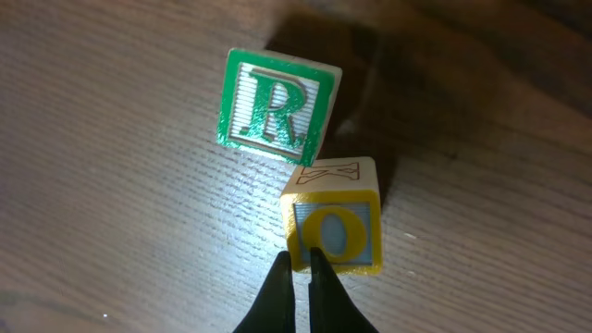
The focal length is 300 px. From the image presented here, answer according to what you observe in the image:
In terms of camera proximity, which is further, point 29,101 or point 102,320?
point 102,320

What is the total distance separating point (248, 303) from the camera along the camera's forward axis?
5.84 inches

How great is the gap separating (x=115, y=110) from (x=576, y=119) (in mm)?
170

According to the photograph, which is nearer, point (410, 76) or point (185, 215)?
point (410, 76)

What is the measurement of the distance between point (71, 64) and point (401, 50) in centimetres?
13.2

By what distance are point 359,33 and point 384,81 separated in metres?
0.018

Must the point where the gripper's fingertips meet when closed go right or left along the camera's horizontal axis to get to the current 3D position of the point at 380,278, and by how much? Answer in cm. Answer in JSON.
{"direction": "right", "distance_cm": 3.8}

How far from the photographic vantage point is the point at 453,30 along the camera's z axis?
0.094 meters

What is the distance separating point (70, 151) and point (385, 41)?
5.73 inches

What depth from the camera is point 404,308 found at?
0.428 feet

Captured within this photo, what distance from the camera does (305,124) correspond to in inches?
3.26

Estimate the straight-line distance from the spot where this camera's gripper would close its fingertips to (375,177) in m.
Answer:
0.041

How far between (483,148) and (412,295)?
0.223 ft

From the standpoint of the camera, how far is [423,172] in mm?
110

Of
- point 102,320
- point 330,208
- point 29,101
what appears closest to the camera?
point 330,208

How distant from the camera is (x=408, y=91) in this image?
0.102 metres

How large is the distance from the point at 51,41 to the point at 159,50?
0.164 feet

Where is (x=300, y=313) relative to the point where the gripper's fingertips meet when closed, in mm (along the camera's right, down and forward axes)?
(4, 36, 49)

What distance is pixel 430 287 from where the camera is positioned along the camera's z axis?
124 mm

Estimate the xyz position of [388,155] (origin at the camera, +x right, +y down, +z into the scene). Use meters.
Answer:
(0.035, -0.003, 0.111)

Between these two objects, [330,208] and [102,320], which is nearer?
[330,208]

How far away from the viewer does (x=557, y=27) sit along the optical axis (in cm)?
8.8

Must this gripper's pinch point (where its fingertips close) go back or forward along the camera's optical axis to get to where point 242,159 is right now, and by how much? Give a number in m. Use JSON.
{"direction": "forward", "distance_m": 0.028}

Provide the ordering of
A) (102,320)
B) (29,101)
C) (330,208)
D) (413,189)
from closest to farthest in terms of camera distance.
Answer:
(330,208) < (413,189) < (29,101) < (102,320)

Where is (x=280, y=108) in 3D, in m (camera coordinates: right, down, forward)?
(-0.003, -0.015, 0.083)

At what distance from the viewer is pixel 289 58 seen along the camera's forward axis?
0.272 feet

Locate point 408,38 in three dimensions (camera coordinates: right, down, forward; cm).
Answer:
(3.7, -4.1, 9.7)
